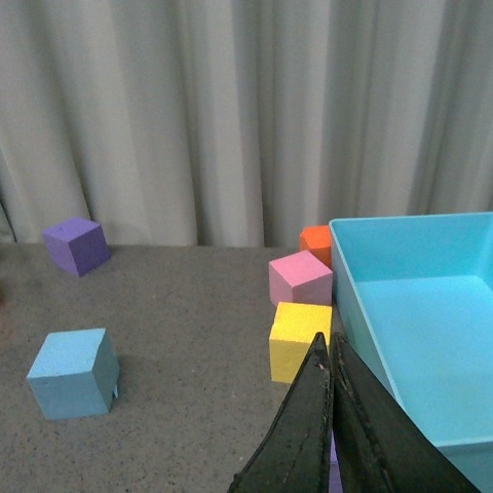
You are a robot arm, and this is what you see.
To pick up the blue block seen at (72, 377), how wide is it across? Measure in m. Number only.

0.09

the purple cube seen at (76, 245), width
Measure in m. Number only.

0.08

